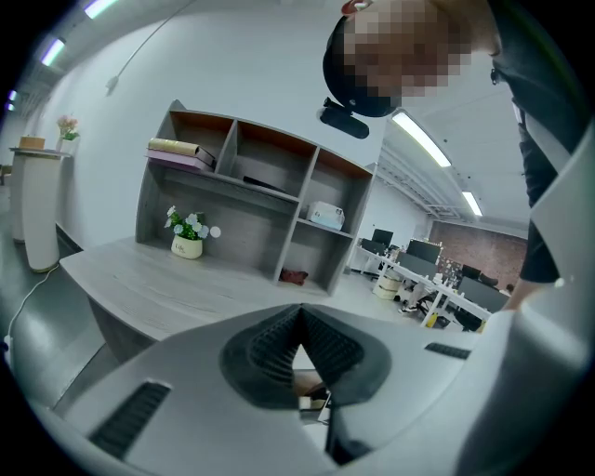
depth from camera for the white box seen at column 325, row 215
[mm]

~523mm.

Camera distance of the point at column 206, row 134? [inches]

~17.0in.

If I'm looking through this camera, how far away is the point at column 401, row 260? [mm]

~2147mm.

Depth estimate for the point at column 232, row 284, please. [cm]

~42.0cm.

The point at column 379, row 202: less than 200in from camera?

Yes.

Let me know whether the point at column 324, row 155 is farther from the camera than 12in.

Yes.

